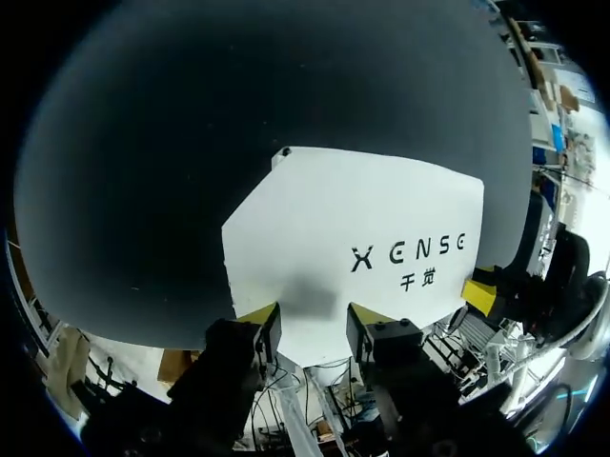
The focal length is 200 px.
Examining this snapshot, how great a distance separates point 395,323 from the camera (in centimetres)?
7.9

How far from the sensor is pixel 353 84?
123 millimetres

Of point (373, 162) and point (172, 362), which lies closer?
point (373, 162)

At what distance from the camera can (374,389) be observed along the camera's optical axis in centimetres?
5.8

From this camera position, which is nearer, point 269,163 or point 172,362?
point 269,163

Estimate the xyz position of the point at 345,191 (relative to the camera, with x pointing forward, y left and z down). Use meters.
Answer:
(0.116, -0.019, -0.026)

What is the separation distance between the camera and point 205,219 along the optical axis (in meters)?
0.127

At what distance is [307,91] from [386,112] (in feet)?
0.225

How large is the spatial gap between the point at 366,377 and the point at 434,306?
0.455 feet

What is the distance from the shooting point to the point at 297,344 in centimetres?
12.3

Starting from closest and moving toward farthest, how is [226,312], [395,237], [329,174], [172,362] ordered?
[329,174], [395,237], [226,312], [172,362]

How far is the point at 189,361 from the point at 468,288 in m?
1.187

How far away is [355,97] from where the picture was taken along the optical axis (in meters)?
0.127

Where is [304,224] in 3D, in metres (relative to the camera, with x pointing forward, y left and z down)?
(0.114, 0.005, -0.006)

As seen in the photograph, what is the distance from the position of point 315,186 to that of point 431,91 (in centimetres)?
17.2

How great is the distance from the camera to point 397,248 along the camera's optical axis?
0.444ft

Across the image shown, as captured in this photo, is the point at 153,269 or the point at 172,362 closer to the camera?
the point at 153,269

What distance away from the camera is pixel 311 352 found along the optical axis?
0.127 meters

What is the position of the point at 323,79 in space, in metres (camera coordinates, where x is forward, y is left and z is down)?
(0.116, -0.007, -0.117)

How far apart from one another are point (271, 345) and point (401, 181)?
0.127 meters

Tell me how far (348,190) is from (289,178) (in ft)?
0.118

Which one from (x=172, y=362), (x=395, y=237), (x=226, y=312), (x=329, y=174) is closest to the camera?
(x=329, y=174)

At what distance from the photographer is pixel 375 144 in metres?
0.144
